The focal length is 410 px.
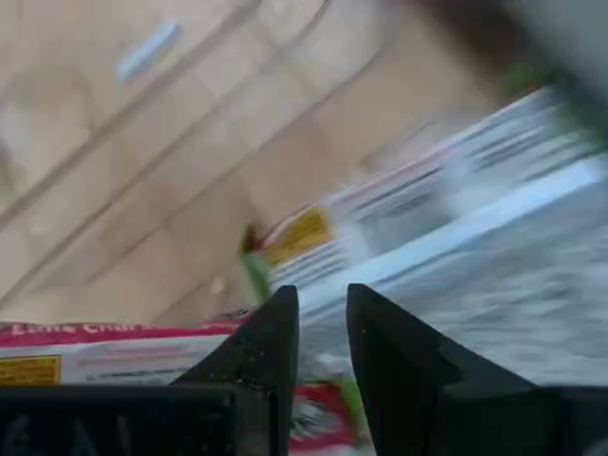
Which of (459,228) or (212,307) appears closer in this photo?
(459,228)

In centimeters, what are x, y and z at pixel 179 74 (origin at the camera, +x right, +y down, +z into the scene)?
(-6.7, -8.2, 21.5)

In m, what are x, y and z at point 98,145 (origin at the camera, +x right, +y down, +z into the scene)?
(-0.117, -0.047, 0.224)

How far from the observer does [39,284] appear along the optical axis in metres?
0.22

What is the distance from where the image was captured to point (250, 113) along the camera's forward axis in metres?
0.20

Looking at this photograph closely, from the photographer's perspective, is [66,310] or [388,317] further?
[66,310]

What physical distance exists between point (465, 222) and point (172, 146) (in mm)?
146

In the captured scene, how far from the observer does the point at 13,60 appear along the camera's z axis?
254 millimetres

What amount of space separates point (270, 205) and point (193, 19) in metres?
0.12

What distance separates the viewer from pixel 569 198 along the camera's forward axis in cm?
13.7

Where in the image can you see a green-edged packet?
[114, 367]

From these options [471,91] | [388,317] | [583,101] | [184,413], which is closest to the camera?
[184,413]

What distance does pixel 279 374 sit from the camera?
63 mm

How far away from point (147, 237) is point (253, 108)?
3.36 inches

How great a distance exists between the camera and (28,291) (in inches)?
8.84

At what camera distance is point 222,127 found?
0.20 meters

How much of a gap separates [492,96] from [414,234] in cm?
6.7

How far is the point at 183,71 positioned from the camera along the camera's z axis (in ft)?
0.70
